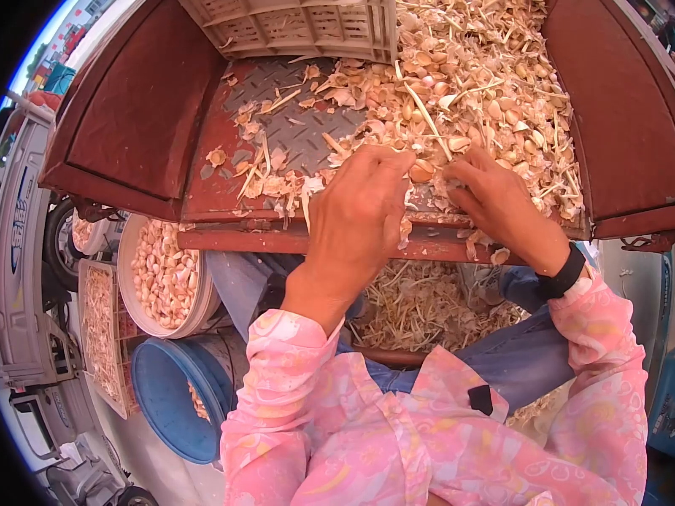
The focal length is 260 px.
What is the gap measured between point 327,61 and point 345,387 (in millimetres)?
492

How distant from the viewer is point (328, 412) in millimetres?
315

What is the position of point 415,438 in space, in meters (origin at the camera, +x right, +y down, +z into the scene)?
(0.069, 0.178, 0.193)

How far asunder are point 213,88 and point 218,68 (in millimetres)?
43

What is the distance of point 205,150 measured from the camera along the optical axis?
1.118 ft

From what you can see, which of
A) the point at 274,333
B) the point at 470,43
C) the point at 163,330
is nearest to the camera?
the point at 274,333

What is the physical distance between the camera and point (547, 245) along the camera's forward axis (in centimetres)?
18.9

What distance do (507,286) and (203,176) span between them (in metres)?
0.643

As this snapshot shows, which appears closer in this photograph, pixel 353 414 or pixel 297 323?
pixel 297 323

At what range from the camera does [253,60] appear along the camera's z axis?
0.355 metres

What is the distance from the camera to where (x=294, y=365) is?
0.200 m

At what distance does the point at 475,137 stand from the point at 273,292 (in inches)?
11.49

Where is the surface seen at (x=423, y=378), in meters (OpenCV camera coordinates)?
(0.117, 0.178, 0.321)

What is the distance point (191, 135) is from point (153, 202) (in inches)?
4.65

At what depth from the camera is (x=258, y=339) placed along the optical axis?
0.694ft

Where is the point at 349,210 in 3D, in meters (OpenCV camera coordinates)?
(0.008, -0.028, 0.169)

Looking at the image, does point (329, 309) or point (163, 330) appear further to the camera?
point (163, 330)

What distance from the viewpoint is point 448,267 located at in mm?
639

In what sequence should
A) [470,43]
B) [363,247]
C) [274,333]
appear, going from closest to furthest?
[363,247], [274,333], [470,43]

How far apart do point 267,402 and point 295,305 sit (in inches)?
4.20

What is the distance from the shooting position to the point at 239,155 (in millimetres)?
333

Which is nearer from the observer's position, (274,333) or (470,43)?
(274,333)

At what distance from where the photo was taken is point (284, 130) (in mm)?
329
